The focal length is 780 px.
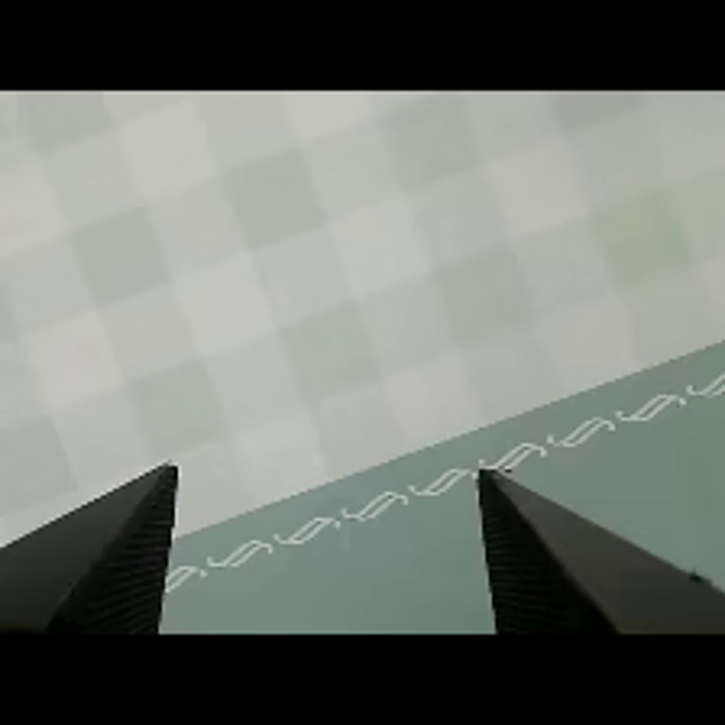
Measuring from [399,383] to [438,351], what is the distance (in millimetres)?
24

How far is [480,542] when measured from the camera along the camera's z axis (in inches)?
14.57

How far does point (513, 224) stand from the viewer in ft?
1.19

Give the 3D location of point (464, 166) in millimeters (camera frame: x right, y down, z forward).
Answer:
(59, -97, 361)

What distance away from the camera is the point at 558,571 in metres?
0.09

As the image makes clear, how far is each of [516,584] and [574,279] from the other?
0.28m

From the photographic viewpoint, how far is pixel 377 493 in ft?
1.21

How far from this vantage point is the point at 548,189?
1.183 ft

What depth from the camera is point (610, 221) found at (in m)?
0.36

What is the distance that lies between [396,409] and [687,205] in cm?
16.5

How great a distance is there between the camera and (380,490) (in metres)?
0.37

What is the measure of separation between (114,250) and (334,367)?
11.7 cm

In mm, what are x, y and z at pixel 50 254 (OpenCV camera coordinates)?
(-135, -57, 365)

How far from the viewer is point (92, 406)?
1.210ft

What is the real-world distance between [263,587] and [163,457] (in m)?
0.08

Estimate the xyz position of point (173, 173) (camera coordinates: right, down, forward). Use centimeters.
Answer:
(-7.7, -9.4, 36.2)

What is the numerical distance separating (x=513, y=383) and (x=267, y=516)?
5.21 inches

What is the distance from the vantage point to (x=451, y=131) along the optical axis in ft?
1.18
